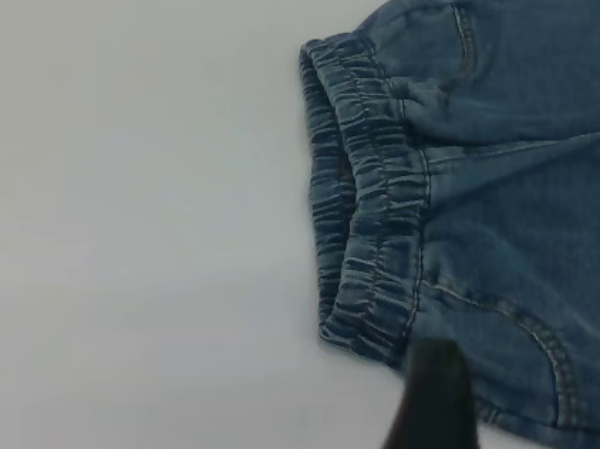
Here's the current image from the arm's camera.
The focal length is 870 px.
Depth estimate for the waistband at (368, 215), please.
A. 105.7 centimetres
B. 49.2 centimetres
B
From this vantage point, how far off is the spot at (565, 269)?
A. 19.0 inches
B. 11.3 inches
A
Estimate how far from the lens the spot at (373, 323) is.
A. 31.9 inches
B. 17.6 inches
B
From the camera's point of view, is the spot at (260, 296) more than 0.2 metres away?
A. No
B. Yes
B
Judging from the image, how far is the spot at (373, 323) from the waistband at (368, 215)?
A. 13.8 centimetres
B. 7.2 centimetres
B
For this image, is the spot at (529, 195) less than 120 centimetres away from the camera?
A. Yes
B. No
A
